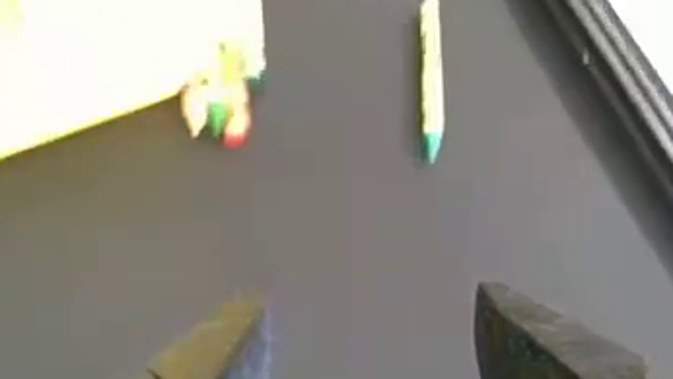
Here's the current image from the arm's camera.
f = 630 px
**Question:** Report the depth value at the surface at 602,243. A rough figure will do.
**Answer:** approx. 0.32 meters

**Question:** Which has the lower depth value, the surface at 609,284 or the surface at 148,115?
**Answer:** the surface at 148,115

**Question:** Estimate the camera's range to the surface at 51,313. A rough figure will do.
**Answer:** approx. 0.22 meters

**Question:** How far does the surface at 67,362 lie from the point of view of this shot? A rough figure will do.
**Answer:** approx. 0.22 meters

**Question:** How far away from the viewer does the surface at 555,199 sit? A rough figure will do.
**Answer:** approx. 0.32 meters

